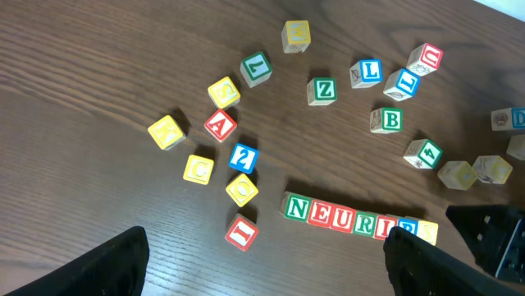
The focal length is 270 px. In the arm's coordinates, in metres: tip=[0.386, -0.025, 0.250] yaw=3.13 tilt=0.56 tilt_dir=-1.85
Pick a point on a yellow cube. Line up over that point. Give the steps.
Yellow cube: at (241, 189)
Going straight down, the gripper lands at: (231, 192)
Gap right in the image ≈ 0.012 m
Gap up in the image ≈ 0.003 m
Image right, in the arm's axes = (cos(yaw), sin(yaw)) = (cos(3.13), sin(3.13)) = (-1.000, 0.012)
Image up, in the arm's axes = (-sin(yaw), cos(yaw)) = (-0.012, -1.000)
Move = gap right × image right + gap up × image up = 0.012 × (-1.000, 0.012) + 0.003 × (-0.012, -1.000) = (-0.012, -0.003) m
Goal = tip + move = (0.386, -0.025) + (-0.012, -0.003) = (0.374, -0.028) m
Length of the move = √((-0.012)² + (-0.003)²) = 0.012 m
Already lined up (within 0.02 m)? 0.012 < 0.02, so yes
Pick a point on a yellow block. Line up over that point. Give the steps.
Yellow block: at (199, 165)
Going straight down, the gripper lands at: (231, 192)
Gap right in the image ≈ -0.038 m
Gap up in the image ≈ 0.031 m
Image right, in the arm's axes = (cos(yaw), sin(yaw)) = (cos(3.13), sin(3.13)) = (-1.000, 0.012)
Image up, in the arm's axes = (-sin(yaw), cos(yaw)) = (-0.012, -1.000)
Move = gap right × image right + gap up × image up = -0.038 × (-1.000, 0.012) + 0.031 × (-0.012, -1.000) = (0.038, -0.031) m
Goal = tip + move = (0.386, -0.025) + (0.038, -0.031) = (0.424, -0.056) m
Length of the move = √(0.038² + (-0.031)²) = 0.049 m
Already lined up (within 0.02 m)? 0.049 ≥ 0.02, so no
